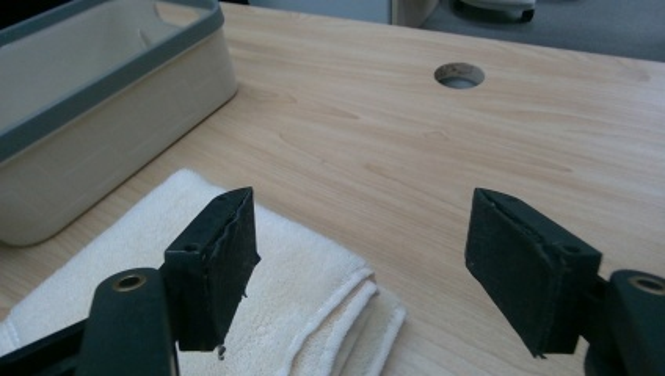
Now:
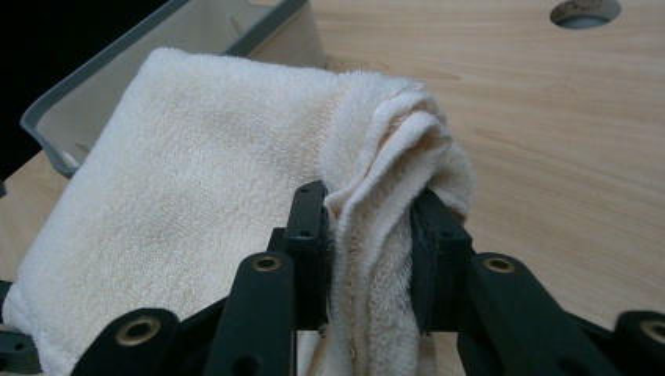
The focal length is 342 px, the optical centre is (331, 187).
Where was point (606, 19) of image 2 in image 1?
[475, 83]
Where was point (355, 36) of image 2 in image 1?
[268, 68]
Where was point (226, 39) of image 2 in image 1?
[133, 50]
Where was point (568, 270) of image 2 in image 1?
[431, 294]
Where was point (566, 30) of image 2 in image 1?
[445, 88]
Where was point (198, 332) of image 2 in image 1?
on the gripper
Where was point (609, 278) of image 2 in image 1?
[461, 300]
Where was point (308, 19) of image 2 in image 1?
[219, 45]
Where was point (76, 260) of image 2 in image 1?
out of view
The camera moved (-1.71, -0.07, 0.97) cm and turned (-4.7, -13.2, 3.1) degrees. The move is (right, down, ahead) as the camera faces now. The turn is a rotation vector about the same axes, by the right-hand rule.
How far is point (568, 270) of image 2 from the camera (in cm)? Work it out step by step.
Match in image 1: (431, 294)
Lens distortion: small
Corrected for the turn = (431, 294) rotated by (4.7, 13.2, -3.1) degrees = (527, 265)
Shift in x = 527 - 568 = -41 px
Pixels from centre = 527 - 331 = 196 px
Depth = (focal length * move right - pixels from centre * move ahead) / shift = (342 * (-1.71) - 196 * 0.97) / (-41) = (-584.82 - 190.12) / (-41) = -774.94 / (-41) = 18.9 cm
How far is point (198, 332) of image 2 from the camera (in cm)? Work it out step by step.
Match in image 1: it moves with the camera, so can't triangulate
Depth by eye: about 6.3 cm
